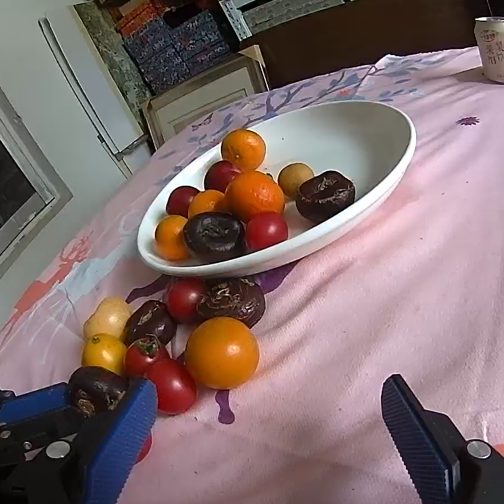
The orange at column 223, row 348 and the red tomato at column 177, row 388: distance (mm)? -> Looks like 38 mm.
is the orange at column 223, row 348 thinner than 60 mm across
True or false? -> true
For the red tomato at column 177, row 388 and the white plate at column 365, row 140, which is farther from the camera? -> That would be the white plate.
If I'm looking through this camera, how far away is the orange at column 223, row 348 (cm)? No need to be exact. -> 16 cm, roughly.
